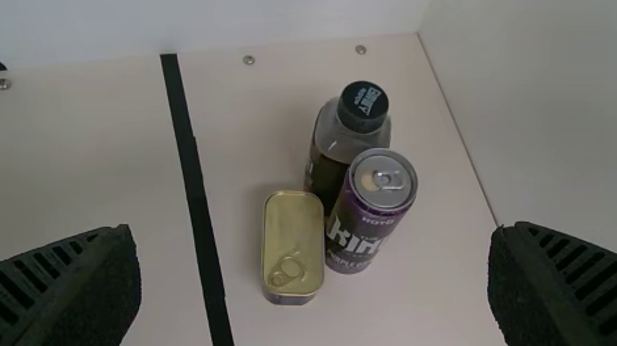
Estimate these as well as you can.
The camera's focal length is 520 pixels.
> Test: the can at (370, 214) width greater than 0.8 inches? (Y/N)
Y.
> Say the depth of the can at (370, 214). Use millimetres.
Approximately 394 millimetres.
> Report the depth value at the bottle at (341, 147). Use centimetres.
Somewhere near 43.0 centimetres.
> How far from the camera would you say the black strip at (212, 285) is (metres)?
Somewhere near 0.488 metres.
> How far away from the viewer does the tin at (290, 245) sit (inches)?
That's 18.5 inches.
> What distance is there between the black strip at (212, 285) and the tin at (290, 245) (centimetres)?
Somewhere around 8.8 centimetres.
